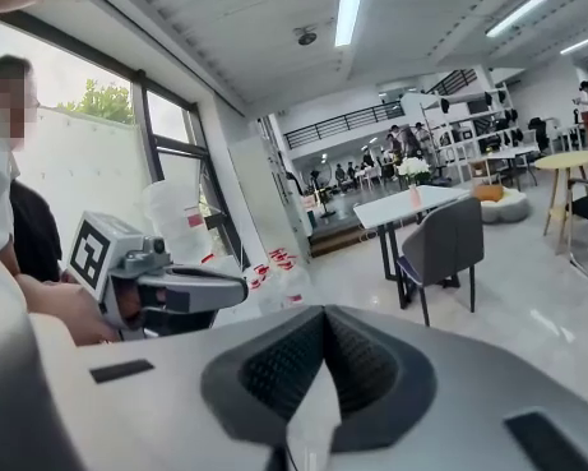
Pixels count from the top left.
- Looking at this photo, what's the depth of the surface at column 255, row 215? (in m)
- 2.29 m.
- What's the camera's distance to the surface at column 318, row 60? (in m)
- 2.16 m.
- Out of the surface at column 369, row 287 and the surface at column 333, row 280, which is closer in?
- The surface at column 369, row 287.
